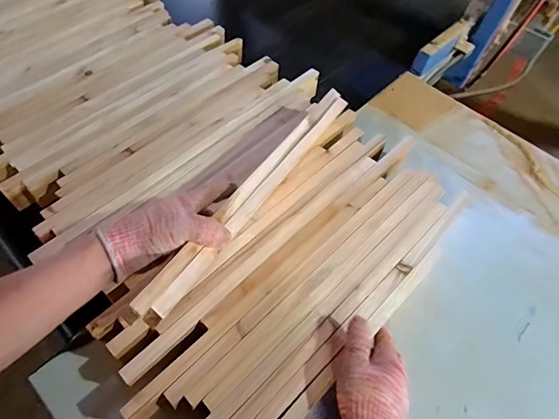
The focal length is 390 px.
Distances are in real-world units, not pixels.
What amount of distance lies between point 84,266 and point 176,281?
0.319 feet

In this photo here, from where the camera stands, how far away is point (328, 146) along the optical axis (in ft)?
2.246

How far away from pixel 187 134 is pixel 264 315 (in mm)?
350

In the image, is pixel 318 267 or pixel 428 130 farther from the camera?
pixel 428 130

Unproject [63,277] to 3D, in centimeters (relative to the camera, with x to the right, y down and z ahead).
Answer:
(-22.1, 7.0, 38.5)

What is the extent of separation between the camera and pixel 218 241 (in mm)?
441

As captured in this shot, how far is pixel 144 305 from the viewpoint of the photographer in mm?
388

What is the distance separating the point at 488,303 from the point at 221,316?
411 millimetres

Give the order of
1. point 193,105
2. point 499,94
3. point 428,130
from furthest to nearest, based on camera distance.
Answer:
point 499,94, point 428,130, point 193,105

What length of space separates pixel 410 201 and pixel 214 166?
1.051ft

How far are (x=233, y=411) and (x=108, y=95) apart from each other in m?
0.587

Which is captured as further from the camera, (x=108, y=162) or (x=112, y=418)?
(x=108, y=162)

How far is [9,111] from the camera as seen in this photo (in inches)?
26.30

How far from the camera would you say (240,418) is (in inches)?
17.54

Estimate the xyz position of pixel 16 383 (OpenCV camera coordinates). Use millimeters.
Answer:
(-844, 560, 1195)

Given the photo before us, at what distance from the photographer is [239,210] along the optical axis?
488 millimetres

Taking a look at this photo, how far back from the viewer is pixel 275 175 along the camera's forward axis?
538mm

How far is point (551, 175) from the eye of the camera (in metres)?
0.771

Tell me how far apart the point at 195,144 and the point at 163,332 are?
32.4 cm

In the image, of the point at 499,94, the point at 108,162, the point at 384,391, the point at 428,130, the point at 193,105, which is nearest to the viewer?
the point at 384,391

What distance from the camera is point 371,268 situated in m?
0.567

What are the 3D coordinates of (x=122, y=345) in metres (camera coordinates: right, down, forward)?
(-0.196, 0.170, 0.475)

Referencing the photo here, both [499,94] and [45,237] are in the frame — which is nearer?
[45,237]
